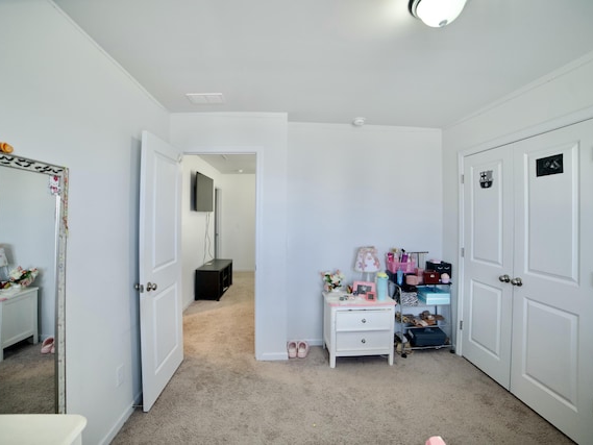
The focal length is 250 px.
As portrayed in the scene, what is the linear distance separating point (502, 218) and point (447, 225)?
0.65 m

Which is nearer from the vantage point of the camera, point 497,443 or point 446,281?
point 497,443

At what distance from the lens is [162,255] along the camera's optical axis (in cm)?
200

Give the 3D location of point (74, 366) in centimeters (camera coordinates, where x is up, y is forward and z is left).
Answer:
(-77, 129, 118)

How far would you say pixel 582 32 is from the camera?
1.42 metres

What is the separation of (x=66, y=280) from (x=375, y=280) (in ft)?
8.35

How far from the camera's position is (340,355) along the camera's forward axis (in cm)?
235

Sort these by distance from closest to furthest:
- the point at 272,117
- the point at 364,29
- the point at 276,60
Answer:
the point at 364,29, the point at 276,60, the point at 272,117

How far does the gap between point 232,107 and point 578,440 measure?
3442 millimetres

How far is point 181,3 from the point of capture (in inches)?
46.6

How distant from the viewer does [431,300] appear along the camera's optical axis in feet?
8.61

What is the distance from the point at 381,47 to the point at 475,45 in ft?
1.77

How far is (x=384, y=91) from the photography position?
6.69 feet

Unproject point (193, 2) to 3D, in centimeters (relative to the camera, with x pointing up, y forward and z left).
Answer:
(106, 118, 50)

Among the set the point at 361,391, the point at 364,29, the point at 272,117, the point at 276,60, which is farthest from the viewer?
the point at 272,117

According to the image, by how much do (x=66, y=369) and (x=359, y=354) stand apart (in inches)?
84.4

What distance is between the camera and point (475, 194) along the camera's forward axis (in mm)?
2454

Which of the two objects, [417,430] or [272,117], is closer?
[417,430]

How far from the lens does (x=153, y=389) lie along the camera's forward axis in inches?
71.8

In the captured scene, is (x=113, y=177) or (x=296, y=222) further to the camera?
(x=296, y=222)

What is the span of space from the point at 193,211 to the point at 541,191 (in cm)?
423

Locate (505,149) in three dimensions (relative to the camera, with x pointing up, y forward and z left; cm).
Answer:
(61, 213, -174)

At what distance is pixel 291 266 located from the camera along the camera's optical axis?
274 centimetres
